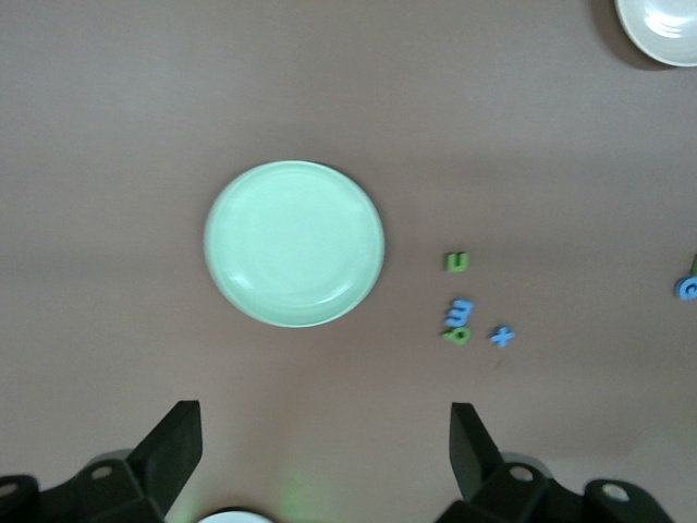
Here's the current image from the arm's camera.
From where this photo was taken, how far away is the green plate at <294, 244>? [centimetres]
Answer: 50.9
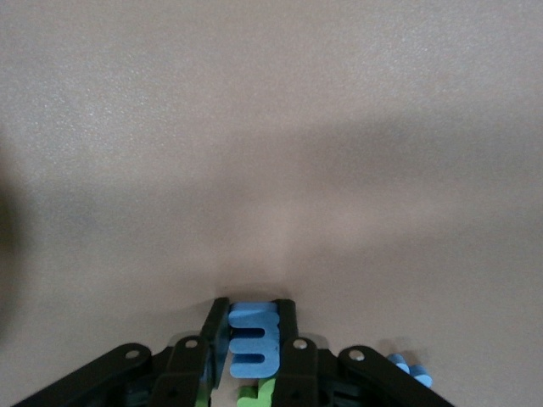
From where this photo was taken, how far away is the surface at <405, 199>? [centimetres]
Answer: 14.6
